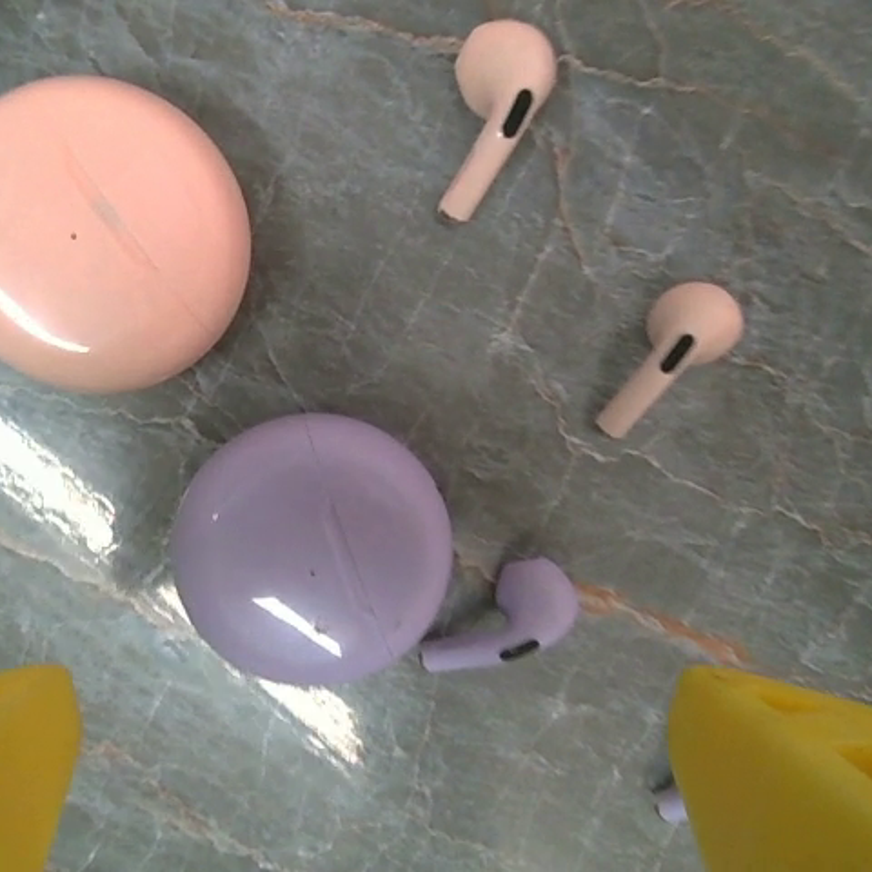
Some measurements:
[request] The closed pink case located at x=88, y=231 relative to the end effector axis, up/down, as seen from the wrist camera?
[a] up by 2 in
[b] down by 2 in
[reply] a
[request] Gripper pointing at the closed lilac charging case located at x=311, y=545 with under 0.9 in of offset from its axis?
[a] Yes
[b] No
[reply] a
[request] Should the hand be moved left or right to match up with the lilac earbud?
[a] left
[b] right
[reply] b
